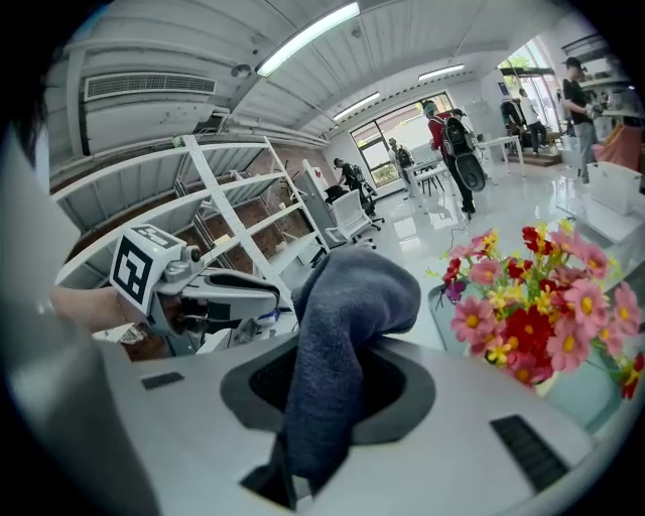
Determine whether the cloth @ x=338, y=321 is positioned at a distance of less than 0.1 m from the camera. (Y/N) Y.
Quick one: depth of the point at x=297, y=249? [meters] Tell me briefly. 1.60 m from the camera.
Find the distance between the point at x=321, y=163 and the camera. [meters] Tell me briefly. I'd say 4.07 m.
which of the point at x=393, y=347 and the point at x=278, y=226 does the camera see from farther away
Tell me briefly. The point at x=278, y=226 is further away.
